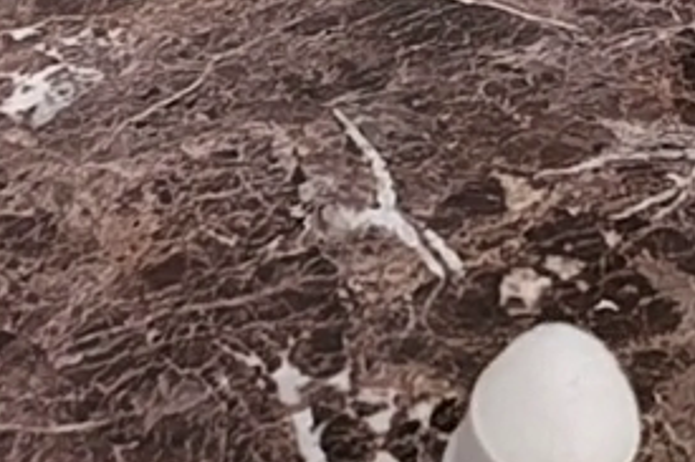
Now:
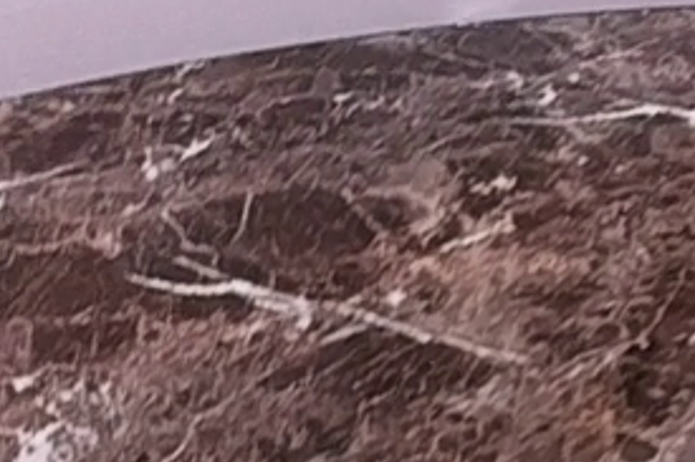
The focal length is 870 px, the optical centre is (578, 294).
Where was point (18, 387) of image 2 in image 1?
[18, 36]
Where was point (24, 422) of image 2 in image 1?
[20, 66]
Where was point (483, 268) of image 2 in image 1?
out of view
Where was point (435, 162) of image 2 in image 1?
out of view
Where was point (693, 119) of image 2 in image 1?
out of view
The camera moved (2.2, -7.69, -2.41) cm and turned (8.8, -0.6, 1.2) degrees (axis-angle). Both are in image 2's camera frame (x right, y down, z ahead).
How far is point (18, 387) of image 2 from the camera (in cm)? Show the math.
Same point in image 1: (18, 36)
Lens distortion: too large to triangulate
Depth ≈ 27.0 cm
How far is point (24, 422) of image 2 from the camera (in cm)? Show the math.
Same point in image 1: (20, 66)
Lens distortion: too large to triangulate
Depth ≈ 26.0 cm
